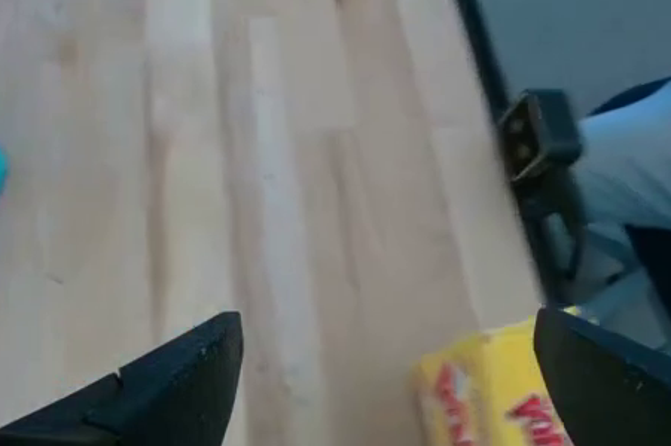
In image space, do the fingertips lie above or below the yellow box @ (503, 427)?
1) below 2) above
2
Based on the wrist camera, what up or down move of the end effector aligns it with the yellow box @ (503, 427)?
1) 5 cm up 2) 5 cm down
2
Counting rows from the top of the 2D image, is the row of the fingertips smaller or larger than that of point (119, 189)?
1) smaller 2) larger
2
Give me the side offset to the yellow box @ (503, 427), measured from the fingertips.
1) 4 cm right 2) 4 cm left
1
